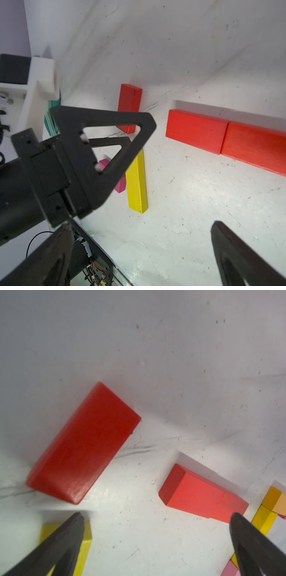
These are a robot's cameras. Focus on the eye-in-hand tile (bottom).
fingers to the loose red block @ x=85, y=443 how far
6.0 centimetres
